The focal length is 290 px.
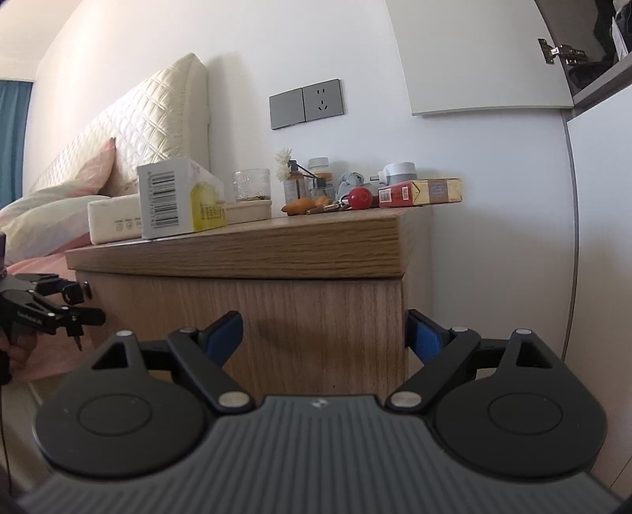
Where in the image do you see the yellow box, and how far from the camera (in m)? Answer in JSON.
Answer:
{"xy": [178, 198], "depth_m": 0.174}

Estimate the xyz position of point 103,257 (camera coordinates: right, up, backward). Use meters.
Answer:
(-0.199, -0.012, -0.214)

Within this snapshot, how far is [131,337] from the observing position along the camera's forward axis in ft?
0.256

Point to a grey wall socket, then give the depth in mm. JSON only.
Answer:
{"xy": [306, 103], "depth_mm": 595}

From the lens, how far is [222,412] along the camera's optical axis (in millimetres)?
52

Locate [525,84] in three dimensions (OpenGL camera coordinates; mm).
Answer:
(392, 307, -399)

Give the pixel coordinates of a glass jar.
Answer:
[252, 186]

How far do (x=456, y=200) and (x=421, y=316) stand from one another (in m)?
0.153

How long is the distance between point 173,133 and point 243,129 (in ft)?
0.575

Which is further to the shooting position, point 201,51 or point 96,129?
point 96,129

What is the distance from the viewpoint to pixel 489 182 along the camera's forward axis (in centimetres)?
48.7

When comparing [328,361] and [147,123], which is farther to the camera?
[147,123]

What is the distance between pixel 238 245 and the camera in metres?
0.145

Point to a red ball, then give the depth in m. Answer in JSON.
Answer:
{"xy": [360, 197], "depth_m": 0.358}

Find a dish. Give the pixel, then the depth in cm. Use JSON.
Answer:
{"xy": [247, 210], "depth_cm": 42.3}

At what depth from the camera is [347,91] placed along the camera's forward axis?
55.9 cm

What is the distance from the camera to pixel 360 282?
0.418 feet

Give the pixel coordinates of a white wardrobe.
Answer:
(600, 237)

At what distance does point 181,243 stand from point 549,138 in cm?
62.6

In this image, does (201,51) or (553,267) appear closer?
(553,267)

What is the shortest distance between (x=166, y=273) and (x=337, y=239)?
0.123m

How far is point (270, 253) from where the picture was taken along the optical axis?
0.452 feet

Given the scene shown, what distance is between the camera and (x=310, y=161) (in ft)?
1.844
